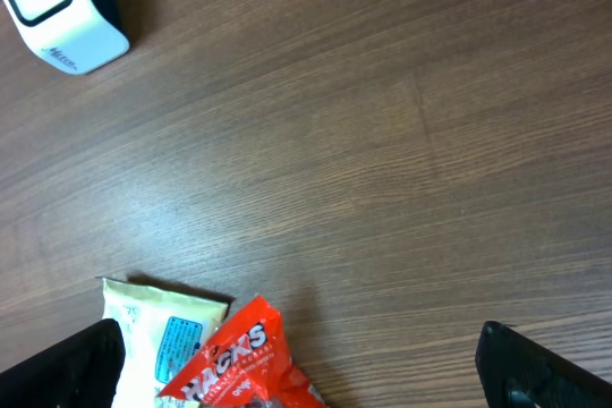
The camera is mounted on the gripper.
Horizontal and vertical move so the jaws point at the orange pack in millimeters? Roughly is fine. -> Left 46 millimeters, then down 165 millimeters
Horizontal and vertical move so the jaws point at the white barcode scanner in millimeters? Roughly is fine. -> Left 226 millimeters, then up 78 millimeters
Along the approach direction, how far must the gripper still advance to reach the orange pack in millimeters? Roughly is fine. -> 130 millimeters
Teleop check — nudging the hand 200 millimeters forward, would it still be short of the white barcode scanner? True or false? -> True
